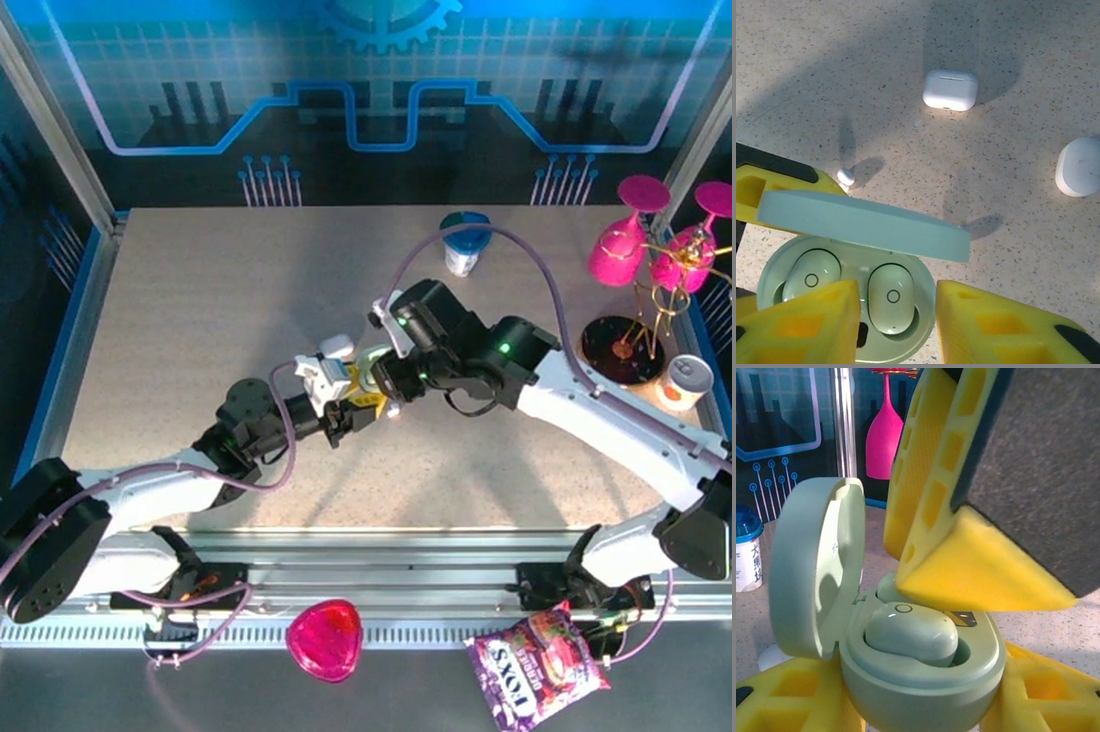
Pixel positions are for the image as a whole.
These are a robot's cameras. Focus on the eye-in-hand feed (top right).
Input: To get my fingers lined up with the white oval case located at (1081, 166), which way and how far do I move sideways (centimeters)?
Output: 18.1 to the right
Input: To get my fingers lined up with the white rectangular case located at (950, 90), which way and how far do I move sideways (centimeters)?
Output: 6.1 to the right
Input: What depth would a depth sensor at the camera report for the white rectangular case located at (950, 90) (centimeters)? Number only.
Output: 32.5
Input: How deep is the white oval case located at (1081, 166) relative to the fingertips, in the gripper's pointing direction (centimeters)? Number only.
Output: 19.7
